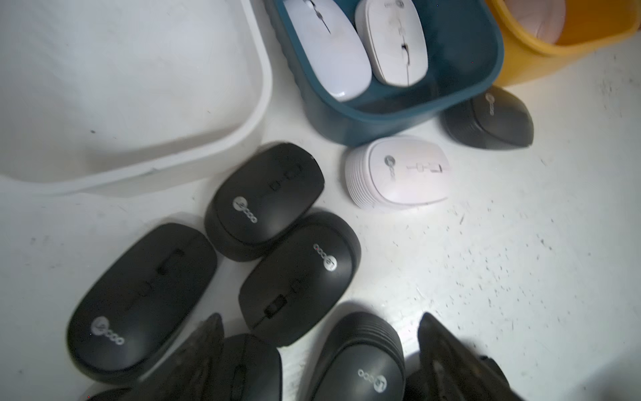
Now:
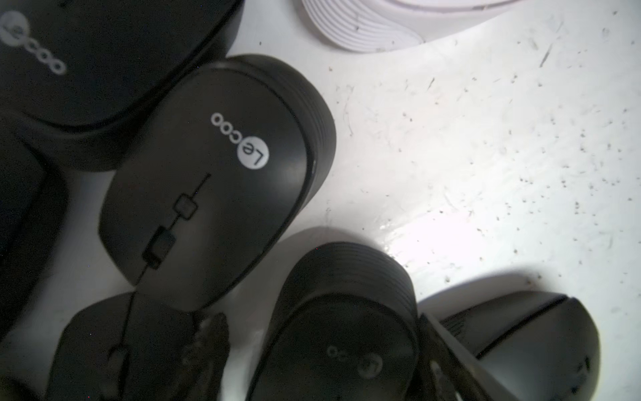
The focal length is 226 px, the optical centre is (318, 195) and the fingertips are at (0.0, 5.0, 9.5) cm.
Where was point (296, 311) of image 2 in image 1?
[342, 348]
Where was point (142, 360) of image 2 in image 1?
[252, 375]
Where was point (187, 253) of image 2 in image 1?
[290, 310]
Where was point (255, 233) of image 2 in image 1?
[324, 302]
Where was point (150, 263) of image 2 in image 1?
[267, 315]
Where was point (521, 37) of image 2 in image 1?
[449, 209]
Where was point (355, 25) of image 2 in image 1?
[371, 205]
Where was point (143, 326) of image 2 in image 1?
[253, 355]
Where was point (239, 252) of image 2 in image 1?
[315, 312]
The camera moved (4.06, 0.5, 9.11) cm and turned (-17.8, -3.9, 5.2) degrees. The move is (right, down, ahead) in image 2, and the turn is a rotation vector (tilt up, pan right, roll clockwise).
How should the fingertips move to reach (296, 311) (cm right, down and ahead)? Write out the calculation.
Match in image 1: (342, 348)
Lens distortion: small
Corrected for the turn = (342, 348) rotated by (17.8, 3.9, -5.2) degrees = (363, 259)
Parallax in x = 363 - 296 = 67 px
Pixels from centre = 363 - 318 = 45 px
Depth = (focal length * move right - pixels from centre * move ahead) / parallax = (226 * 4.06 - 45 * 9.11) / 67 = (917.56 - 409.95) / 67 = 507.61 / 67 = 7.6 cm
Right of the camera ≈ -0.8 cm
Down from the camera ≈ 3.6 cm
From the fingertips = (right, down, depth) - fingertips = (-0.8, 3.6, 7.6) - (0.0, 5.0, 9.5) = (-0.8, -1.4, -1.9) cm
Between the fingers? no
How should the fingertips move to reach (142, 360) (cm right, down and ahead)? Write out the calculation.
Match in image 1: (252, 375)
Lens distortion: small
Corrected for the turn = (252, 375) rotated by (17.8, 3.9, -5.2) degrees = (289, 282)
Parallax in x = 289 - 142 = 147 px
Pixels from centre = 289 - 318 = -29 px
Depth = (focal length * move right - pixels from centre * move ahead) / parallax = (226 * 4.06 - (-29) * 9.11) / 147 = (917.56 - (-264.19)) / 147 = 1181.75 / 147 = 8.0 cm
Right of the camera ≈ -6.3 cm
Down from the camera ≈ 5.5 cm
From the fingertips = (right, down, depth) - fingertips = (-6.3, 5.5, 8.0) - (0.0, 5.0, 9.5) = (-6.3, 0.5, -1.5) cm
Between the fingers? no
